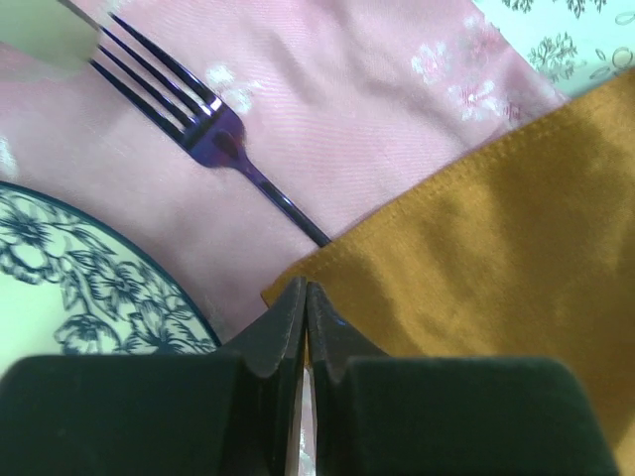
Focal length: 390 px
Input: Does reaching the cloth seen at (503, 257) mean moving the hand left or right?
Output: right
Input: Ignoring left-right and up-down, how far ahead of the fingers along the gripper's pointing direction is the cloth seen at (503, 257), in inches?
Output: 0.4 in
